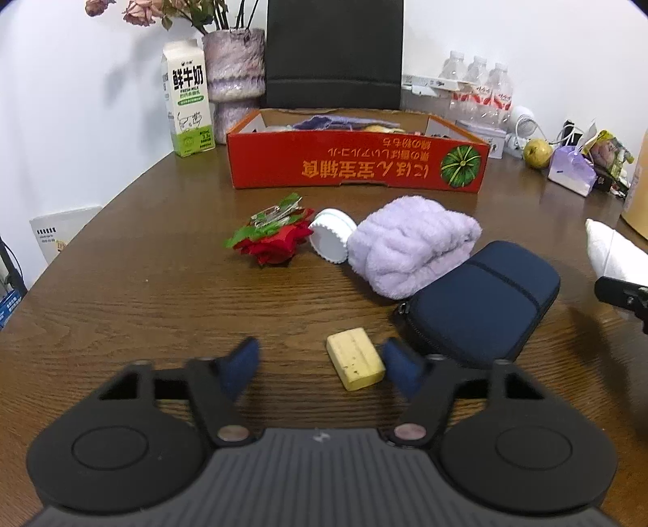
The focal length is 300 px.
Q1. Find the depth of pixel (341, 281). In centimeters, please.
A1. 21.4

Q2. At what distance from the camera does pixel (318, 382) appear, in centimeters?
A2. 15.0

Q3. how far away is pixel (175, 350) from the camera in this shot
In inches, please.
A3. 6.4

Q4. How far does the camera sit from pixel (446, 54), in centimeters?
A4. 51.5

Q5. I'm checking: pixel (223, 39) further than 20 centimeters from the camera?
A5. yes

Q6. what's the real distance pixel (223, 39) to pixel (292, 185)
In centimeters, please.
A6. 34.7

